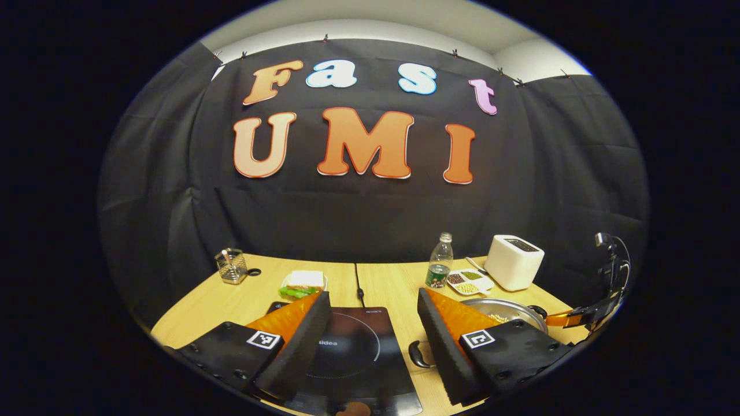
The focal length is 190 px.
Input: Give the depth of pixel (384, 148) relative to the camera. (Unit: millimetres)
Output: 663 millimetres
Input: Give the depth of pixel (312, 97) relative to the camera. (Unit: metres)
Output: 0.613 metres
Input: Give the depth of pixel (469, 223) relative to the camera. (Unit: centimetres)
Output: 76.4 centimetres
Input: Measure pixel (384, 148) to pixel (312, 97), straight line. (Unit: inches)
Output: 15.9 inches
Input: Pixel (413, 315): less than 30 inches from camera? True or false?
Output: true
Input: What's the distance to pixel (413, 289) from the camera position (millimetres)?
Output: 485 millimetres
